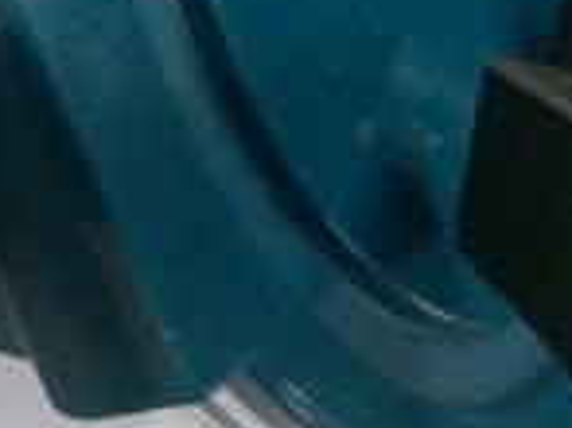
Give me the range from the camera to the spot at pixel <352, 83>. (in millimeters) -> Somewhere near 101 millimeters.
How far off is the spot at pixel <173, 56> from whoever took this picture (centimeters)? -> Approximately 7.8 centimeters.
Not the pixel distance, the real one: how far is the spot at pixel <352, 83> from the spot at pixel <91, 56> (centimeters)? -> Looks like 3.9 centimeters.
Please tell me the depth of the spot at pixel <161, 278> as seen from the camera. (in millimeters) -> About 72 millimeters.
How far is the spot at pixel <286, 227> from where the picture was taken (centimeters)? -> Roughly 8.8 centimeters.
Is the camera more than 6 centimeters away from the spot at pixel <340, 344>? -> Yes
